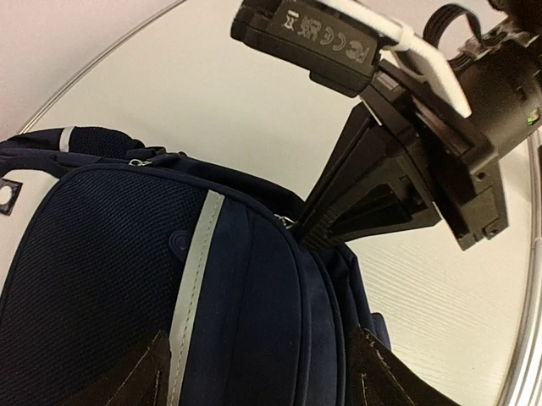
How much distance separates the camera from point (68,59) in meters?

Roughly 0.352 metres

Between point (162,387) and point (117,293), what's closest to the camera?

Point (162,387)

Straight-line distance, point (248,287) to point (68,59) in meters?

Roughly 0.460 metres

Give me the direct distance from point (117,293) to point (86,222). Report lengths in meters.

Roughly 0.041 metres

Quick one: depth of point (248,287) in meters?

Roughly 0.131 metres

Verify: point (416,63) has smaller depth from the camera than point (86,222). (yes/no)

Yes

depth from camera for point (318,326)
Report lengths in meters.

Roughly 0.139 metres

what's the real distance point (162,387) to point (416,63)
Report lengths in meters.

Roughly 0.154 metres

